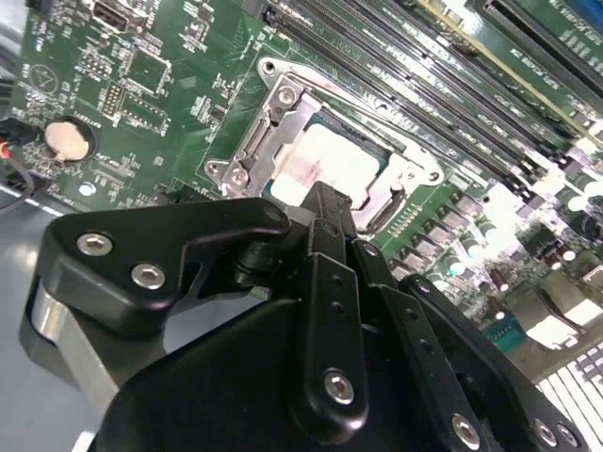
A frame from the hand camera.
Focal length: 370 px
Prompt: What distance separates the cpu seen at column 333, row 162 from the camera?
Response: approx. 17.8 centimetres

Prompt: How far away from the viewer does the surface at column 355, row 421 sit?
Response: approx. 6.1 centimetres

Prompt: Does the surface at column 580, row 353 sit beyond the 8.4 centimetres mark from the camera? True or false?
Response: true

